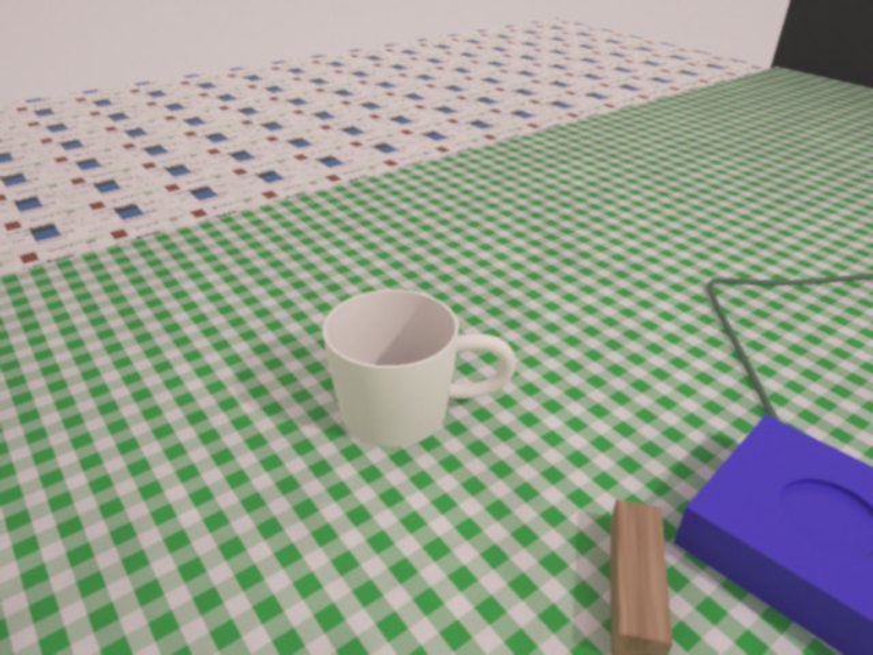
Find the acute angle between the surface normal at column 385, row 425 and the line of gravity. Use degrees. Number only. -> 83
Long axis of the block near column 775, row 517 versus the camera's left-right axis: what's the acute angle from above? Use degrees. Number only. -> 45
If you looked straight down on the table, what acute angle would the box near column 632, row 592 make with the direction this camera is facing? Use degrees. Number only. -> 11
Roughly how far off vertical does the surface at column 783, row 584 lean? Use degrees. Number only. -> 0
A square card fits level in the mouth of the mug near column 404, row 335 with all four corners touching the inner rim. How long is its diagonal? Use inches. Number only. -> 3.1
